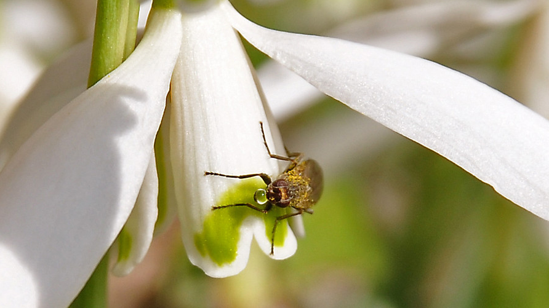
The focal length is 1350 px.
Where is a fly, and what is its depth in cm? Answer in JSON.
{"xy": [284, 187], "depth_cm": 5.4}
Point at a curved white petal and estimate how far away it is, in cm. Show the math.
Position in the image: (218, 147)
Edges: (207, 12), (229, 274)
Apparent size = sqrt((229 - 207)**2 + (274 - 12)**2) = 263 px
Real size ~ 1.0 cm
Depth = focal length * real size / apparent size = 1350 * 1.0 / 263 = 5.1 cm
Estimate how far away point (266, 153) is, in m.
0.053
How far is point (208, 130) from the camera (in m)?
0.052
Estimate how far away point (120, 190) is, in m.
0.048
